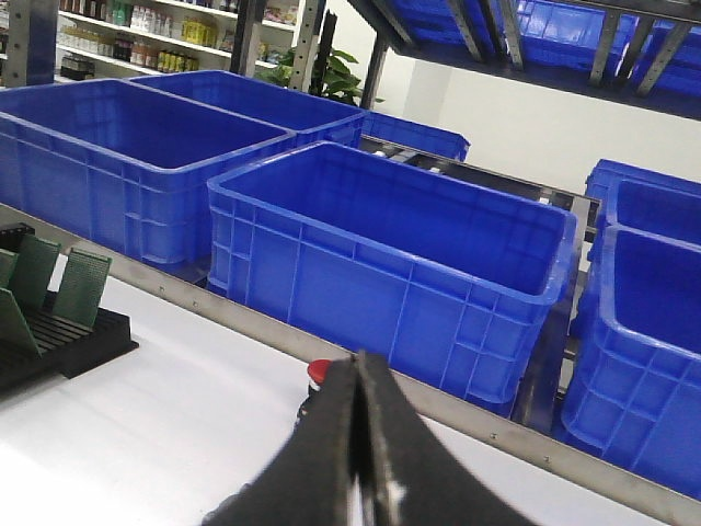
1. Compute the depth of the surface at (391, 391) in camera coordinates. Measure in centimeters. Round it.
I'd estimate 10 centimeters.
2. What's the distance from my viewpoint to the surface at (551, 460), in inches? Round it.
About 23 inches.
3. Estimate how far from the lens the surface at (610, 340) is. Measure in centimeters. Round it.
The surface at (610, 340) sits about 52 centimeters away.
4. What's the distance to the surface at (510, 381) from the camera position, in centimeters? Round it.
Somewhere near 59 centimeters.
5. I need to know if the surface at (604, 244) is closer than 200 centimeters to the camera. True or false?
true
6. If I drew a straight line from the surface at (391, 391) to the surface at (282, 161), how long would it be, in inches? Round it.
The distance is about 29 inches.
